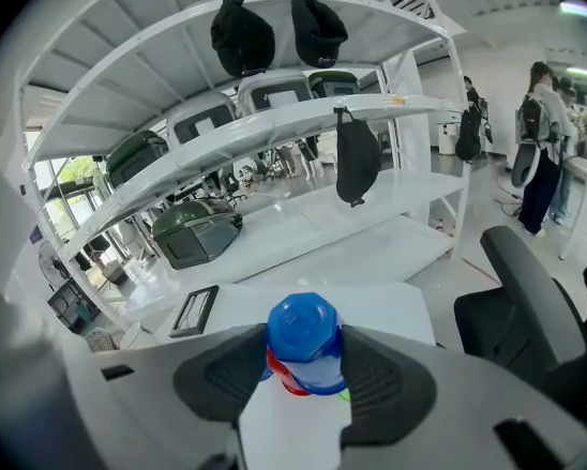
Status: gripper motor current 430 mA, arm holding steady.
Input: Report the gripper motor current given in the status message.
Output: 430 mA
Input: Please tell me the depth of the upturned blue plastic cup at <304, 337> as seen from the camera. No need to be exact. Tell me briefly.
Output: The camera is 9 centimeters from the upturned blue plastic cup at <304, 337>.
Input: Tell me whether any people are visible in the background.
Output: Yes, on the right side.
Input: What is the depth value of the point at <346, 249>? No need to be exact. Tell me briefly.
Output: Somewhere near 112 centimeters.
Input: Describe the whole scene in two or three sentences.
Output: A gripper with two dark fingers holds a blue object above a white tabletop in a bright indoor workspace. Behind it stands a white multi-level rack with bins on its shelves and black bags or caps hanging from it. People are standing in the background on the right, and a dark chair is nearby.
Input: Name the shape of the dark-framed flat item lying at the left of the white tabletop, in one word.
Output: Rectangular
